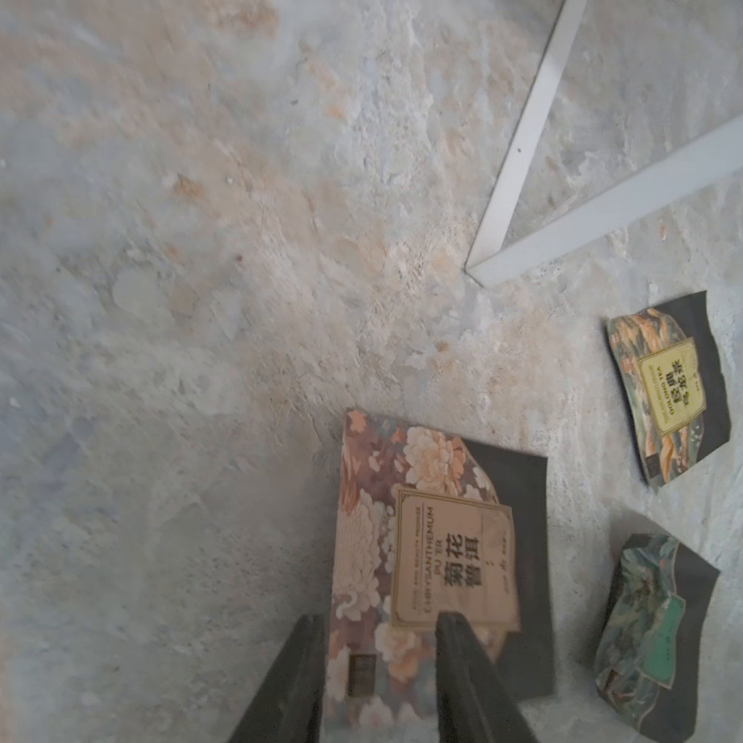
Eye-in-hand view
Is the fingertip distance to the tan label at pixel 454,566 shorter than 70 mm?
Yes.

